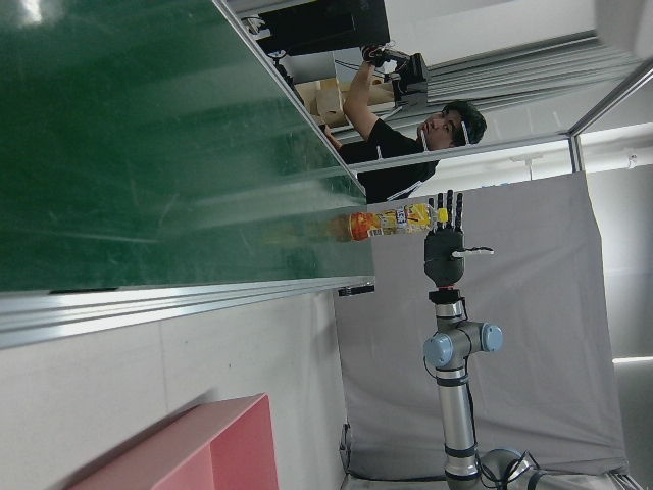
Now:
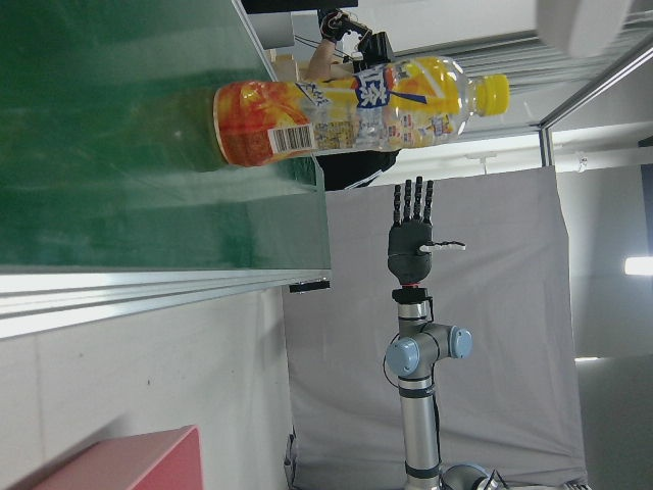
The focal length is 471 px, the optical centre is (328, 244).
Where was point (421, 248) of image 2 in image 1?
[454, 254]
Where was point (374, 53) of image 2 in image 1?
[411, 73]
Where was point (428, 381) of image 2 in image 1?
[461, 371]
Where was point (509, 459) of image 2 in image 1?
[550, 449]
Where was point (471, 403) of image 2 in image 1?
[512, 396]
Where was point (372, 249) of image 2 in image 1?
[414, 255]
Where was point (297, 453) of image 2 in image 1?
[351, 442]
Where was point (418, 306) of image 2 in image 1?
[453, 306]
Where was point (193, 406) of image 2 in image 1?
[262, 388]
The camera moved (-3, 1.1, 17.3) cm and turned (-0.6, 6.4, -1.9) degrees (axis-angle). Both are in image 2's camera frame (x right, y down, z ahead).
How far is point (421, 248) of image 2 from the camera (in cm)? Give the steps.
Same point in image 1: (454, 254)
Lens distortion: small
Without the rotation = (454, 254) rotated by (0.6, -6.4, 1.9) degrees = (399, 252)
Disparity in x = 399 − 421 = -22 px
Pixels from centre = 399 − 328 = 71 px
Depth = (focal length × move right − pixels from centre × move ahead) ÷ disparity = (471 × (-3) − 71 × 17.3) ÷ (-22) = (-1413 − 1228.3) ÷ (-22) = -2641.3 ÷ (-22) = 120.1 cm
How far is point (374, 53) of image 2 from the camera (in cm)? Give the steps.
Same point in image 1: (411, 73)
Lens distortion: small
Without the rotation = (411, 73) rotated by (0.6, -6.4, 1.9) degrees = (363, 72)
Disparity in y = 72 − 53 = 19 px
Pixels from centre = 72 − 244 = -172 px
Depth = (focal length × move down − pixels from centre × move ahead) ÷ disparity = (471 × 1.1 − (-172) × 17.3) ÷ 19 = (518.1 − (-2975.6)) ÷ 19 = 3493.7 ÷ 19 = 183.9 cm
